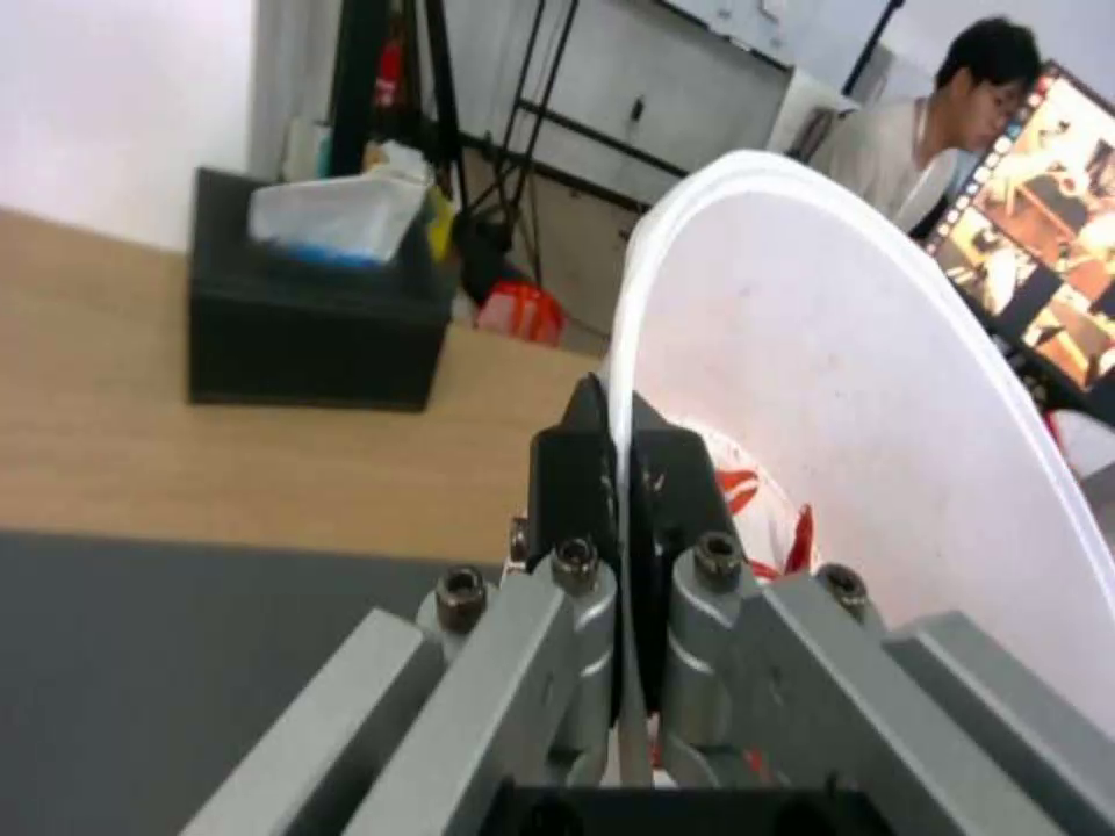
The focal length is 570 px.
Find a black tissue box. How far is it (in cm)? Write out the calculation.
Location: (288, 329)
Opposite edges: (189, 285), (452, 294)
Apparent size = sqrt((452 - 189)**2 + (294 - 285)**2) = 263 px
Actual size ~ 20.6 cm
Distance from the camera = focal length * actual size / apparent size = 570 * 20.6 / 263 = 44.6 cm
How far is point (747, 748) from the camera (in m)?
0.09
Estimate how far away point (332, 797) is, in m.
0.07
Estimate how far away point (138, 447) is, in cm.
42.0
